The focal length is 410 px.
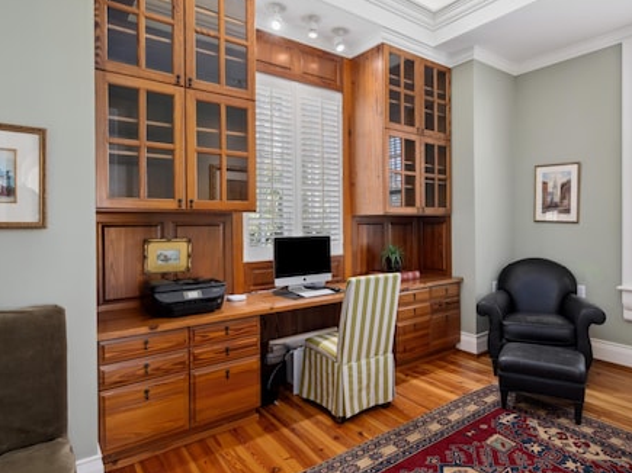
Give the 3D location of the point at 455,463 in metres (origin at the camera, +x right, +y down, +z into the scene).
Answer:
(0.79, 1.27, 2.22)

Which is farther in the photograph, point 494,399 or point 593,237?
point 593,237

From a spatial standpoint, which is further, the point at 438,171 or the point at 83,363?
the point at 438,171

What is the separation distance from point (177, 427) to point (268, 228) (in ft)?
5.22

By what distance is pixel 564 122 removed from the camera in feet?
12.3

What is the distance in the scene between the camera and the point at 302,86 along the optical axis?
3685 millimetres

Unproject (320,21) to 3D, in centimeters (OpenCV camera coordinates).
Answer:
(6, -179, 338)

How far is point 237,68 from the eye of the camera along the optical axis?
9.33ft

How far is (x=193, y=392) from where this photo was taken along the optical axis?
2599 mm

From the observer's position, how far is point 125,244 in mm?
2849

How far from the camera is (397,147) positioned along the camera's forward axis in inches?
147

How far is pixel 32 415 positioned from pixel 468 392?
106 inches

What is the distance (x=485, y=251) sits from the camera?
396 centimetres

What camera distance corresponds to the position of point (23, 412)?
191 cm

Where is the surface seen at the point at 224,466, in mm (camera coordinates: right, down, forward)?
(-489, 1280, 2381)

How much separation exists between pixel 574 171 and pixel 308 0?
2879mm

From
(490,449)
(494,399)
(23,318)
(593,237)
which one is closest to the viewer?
(23,318)

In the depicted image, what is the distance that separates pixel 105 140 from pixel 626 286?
4.13 metres

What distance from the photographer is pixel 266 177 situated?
3503 mm

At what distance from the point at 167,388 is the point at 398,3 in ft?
11.2

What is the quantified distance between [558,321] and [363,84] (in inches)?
108

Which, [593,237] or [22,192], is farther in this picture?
[593,237]

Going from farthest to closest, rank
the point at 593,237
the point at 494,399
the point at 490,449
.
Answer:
the point at 593,237 > the point at 494,399 > the point at 490,449
